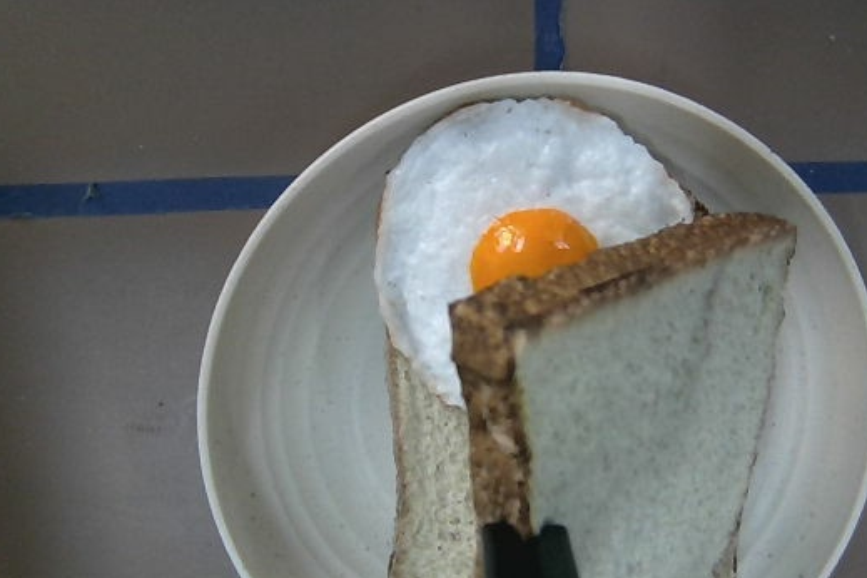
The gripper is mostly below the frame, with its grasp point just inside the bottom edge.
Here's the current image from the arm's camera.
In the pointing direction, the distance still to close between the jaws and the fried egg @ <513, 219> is 5.8 cm.
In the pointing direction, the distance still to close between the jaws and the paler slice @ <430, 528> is 7.2 cm.
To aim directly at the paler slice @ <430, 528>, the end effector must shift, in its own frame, down.
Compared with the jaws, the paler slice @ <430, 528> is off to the left.
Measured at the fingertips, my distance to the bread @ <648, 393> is 4.6 cm.
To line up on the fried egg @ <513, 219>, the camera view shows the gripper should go up.
